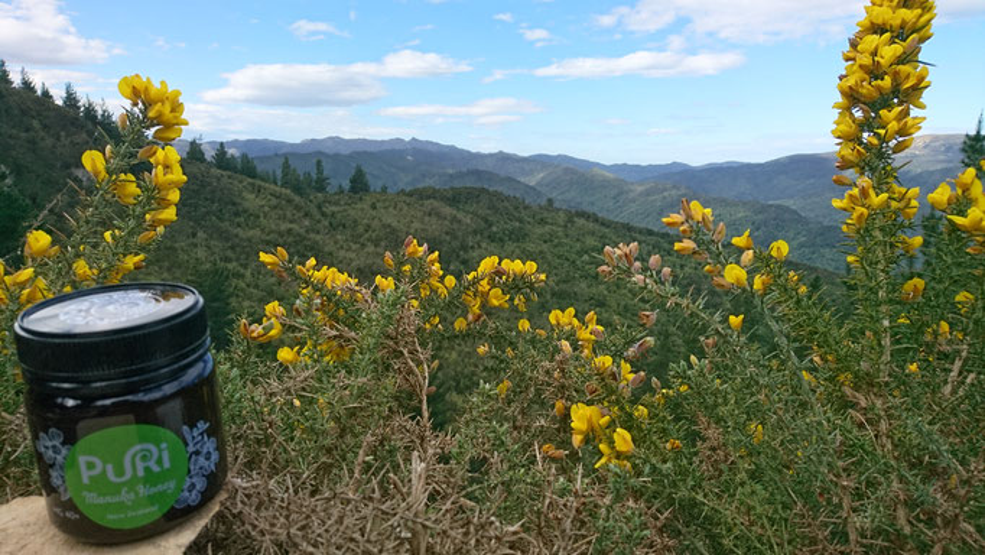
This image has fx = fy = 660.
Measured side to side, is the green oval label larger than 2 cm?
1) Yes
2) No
1
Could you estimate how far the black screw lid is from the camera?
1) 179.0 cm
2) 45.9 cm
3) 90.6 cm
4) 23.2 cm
4
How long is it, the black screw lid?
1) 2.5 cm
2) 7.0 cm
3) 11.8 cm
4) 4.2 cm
2
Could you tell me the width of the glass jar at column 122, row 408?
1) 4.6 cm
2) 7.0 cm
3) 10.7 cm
2
